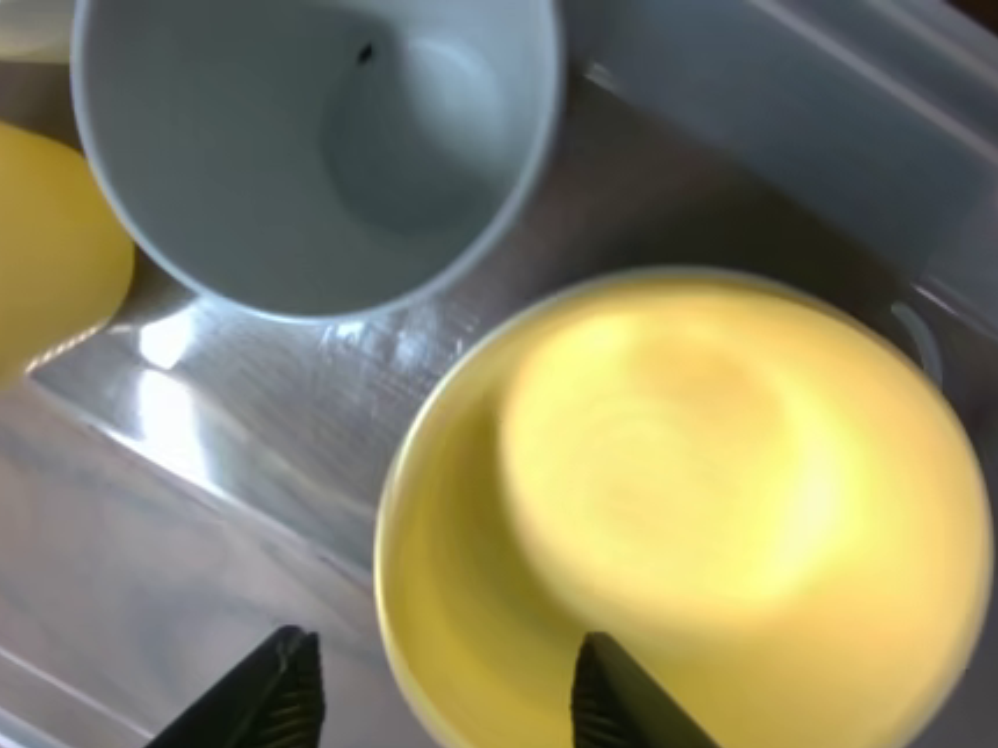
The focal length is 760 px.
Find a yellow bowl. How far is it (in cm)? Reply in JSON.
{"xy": [685, 477], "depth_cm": 19.6}
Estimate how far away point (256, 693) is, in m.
0.073
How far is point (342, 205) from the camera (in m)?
0.204
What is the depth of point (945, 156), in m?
0.187
